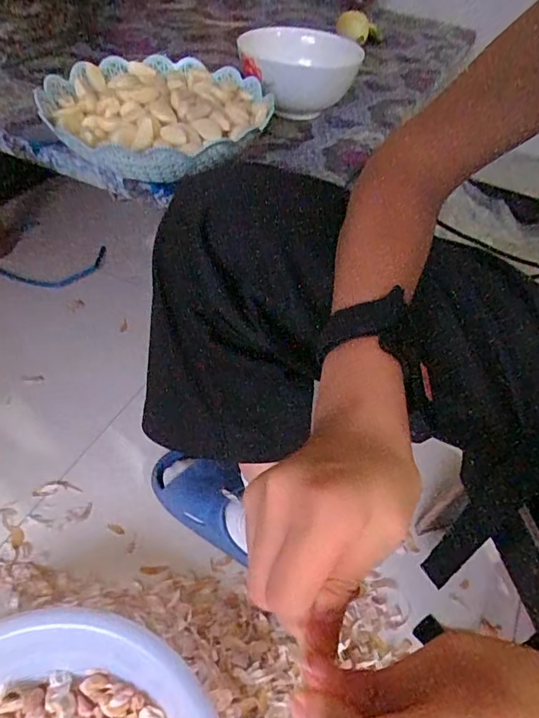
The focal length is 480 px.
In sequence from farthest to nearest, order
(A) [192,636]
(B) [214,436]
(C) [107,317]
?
1. (C) [107,317]
2. (A) [192,636]
3. (B) [214,436]

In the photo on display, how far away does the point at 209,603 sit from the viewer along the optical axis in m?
0.56

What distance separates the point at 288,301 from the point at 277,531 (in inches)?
9.34

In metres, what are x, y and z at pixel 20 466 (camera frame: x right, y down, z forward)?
(-0.341, 0.148, 0.653)

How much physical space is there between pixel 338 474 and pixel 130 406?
585 mm

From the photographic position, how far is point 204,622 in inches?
21.24

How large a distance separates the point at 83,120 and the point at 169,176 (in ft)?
0.33

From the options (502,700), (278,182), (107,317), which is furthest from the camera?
(107,317)

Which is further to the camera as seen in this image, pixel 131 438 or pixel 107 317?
pixel 107 317

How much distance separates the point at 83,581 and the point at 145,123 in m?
0.50

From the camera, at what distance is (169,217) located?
35.3cm

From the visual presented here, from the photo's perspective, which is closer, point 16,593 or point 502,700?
point 502,700

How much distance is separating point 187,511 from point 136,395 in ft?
0.71

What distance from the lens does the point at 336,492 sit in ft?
0.59

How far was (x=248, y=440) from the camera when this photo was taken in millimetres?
442

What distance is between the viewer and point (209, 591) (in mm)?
568

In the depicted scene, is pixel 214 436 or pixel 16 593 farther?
pixel 16 593

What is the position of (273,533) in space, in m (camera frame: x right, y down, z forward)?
(0.002, 0.068, 0.186)

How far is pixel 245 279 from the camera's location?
1.246ft

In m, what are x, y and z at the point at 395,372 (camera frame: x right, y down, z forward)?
(0.064, 0.007, 0.243)

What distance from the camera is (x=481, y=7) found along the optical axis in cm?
77.7

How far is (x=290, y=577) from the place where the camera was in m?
0.18

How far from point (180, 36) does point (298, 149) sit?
1.174 feet
